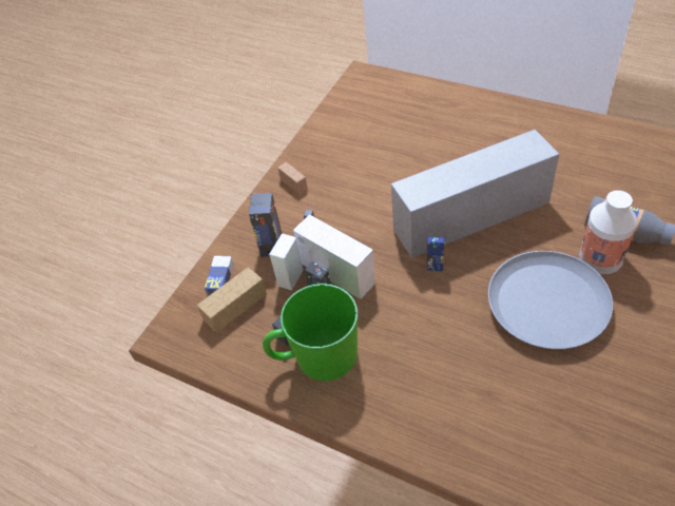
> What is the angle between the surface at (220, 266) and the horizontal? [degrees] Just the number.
1
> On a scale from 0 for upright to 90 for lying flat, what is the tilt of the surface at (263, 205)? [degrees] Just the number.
90
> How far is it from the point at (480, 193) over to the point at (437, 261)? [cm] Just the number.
11.2
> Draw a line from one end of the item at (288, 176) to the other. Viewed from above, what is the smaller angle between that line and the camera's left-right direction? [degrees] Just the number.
49
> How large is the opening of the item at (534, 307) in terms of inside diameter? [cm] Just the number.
15.6
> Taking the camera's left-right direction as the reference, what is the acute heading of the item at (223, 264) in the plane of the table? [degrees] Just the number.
83
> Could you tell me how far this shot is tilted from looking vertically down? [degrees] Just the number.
40
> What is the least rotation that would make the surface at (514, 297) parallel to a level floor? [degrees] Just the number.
0
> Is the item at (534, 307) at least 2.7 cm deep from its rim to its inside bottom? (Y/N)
N.
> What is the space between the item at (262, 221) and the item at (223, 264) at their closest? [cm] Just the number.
4.2
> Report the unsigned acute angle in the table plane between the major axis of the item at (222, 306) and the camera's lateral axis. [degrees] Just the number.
43
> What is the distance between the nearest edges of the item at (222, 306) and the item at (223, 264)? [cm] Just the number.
0.9
